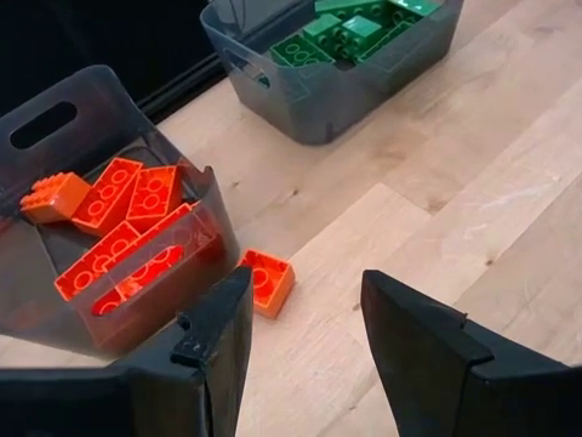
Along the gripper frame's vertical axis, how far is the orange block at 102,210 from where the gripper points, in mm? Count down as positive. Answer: 36
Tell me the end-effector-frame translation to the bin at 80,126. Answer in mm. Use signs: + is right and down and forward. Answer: [-170, -19, 242]
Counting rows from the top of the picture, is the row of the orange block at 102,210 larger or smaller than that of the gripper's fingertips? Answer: Smaller.
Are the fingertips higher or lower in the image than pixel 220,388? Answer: Higher.
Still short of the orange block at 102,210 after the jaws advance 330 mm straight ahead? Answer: No.
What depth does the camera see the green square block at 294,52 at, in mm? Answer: 348
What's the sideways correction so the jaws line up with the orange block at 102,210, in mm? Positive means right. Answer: -136
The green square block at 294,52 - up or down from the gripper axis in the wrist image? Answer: up
